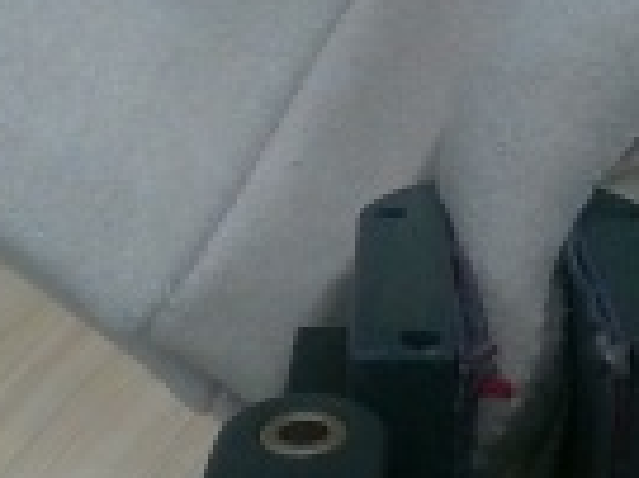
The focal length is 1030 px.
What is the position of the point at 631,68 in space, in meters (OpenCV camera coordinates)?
(0.031, -0.017, 0.098)

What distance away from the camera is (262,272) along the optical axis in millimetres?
116

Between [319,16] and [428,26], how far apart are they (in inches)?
0.49

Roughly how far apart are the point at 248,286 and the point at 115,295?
0.048 ft

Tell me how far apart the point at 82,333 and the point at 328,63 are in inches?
8.24

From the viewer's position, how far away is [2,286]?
0.32m

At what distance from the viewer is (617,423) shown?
0.07 meters

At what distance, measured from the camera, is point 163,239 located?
4.50 inches

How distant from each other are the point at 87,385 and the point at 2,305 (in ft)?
0.14

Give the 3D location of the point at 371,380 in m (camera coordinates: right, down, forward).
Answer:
(0.004, 0.010, 0.076)

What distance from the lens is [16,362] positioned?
309mm

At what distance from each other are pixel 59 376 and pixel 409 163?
212mm

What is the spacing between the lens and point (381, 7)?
4.58 inches

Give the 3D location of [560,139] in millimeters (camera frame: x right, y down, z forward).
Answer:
(24, -10, 98)

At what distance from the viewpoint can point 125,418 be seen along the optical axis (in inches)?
11.48

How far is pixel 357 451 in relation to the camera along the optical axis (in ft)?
0.22

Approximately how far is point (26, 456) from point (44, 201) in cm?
19.5

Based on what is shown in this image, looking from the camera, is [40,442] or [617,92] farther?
[40,442]

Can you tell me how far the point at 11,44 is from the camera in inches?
4.79
